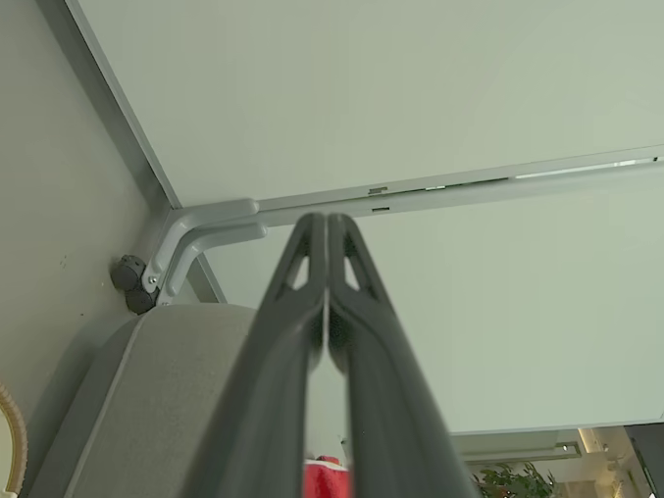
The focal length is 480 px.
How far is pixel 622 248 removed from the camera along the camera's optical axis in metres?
1.022

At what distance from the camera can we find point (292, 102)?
31.77 inches

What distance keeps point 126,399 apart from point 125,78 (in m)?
0.515

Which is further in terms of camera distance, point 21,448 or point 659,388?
point 659,388

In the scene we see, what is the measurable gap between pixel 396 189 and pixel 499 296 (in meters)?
0.394

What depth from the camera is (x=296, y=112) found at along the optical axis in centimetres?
82.1

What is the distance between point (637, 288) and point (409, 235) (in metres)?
0.540

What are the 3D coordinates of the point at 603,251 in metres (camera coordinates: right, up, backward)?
(0.567, -0.003, -1.028)

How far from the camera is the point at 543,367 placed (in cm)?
131.6

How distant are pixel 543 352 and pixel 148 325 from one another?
38.81 inches

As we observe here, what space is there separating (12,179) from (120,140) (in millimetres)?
290

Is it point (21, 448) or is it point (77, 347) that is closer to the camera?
point (21, 448)

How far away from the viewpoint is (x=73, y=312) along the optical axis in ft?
2.463

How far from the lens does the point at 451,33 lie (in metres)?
0.721

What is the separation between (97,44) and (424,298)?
33.36 inches

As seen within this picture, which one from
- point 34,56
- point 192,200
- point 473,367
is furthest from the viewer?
point 473,367

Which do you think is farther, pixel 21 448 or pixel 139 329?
pixel 139 329

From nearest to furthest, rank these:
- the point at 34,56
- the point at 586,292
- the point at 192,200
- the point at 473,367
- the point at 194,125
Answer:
the point at 34,56
the point at 194,125
the point at 192,200
the point at 586,292
the point at 473,367

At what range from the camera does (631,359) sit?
4.222 feet

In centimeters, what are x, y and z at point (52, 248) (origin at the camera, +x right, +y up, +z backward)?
(-42.4, 0.0, -71.5)

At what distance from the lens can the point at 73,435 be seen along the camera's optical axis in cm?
63.6

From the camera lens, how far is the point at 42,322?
0.684m

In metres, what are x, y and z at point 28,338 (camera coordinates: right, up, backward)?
(-0.419, -0.125, -0.657)
